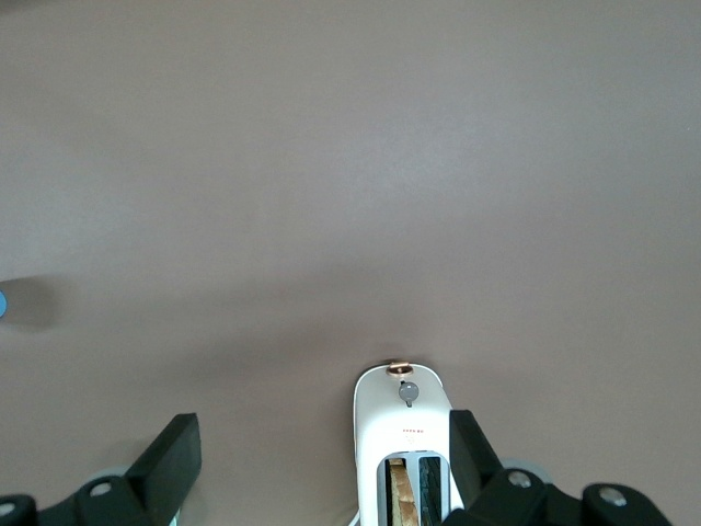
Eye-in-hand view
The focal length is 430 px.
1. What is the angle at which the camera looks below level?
about 82°
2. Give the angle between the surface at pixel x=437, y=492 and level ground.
about 19°
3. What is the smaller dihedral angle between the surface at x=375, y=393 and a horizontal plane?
about 88°
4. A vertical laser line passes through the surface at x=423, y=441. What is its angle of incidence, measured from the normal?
about 12°
